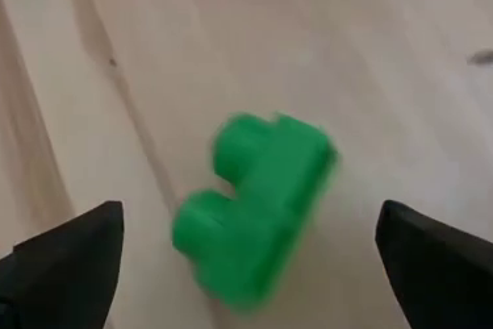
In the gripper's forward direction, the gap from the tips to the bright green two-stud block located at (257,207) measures 21 mm.
